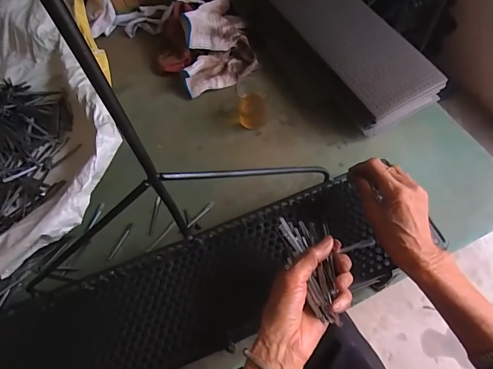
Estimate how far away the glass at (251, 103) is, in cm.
60.2
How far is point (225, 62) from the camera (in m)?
0.642
